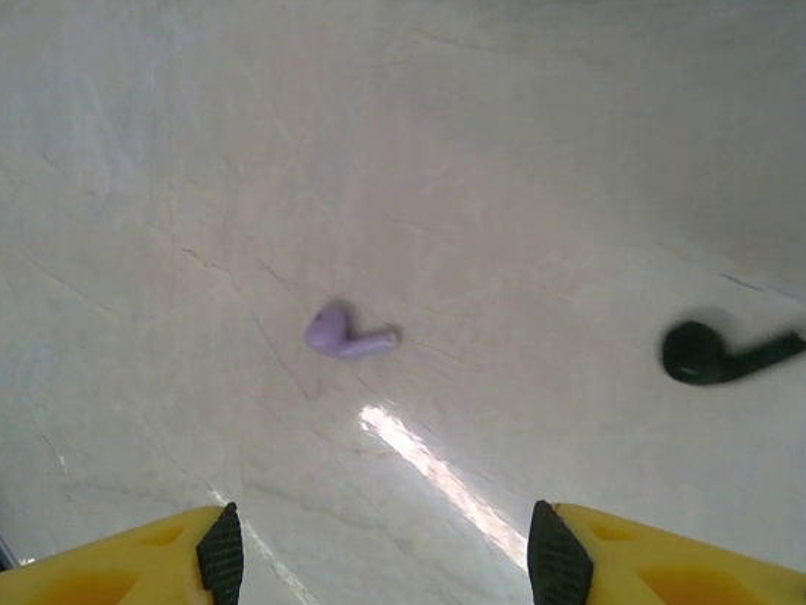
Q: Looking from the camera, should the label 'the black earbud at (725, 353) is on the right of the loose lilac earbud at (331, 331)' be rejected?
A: No.
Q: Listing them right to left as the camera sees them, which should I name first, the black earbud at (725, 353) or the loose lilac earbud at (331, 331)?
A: The black earbud.
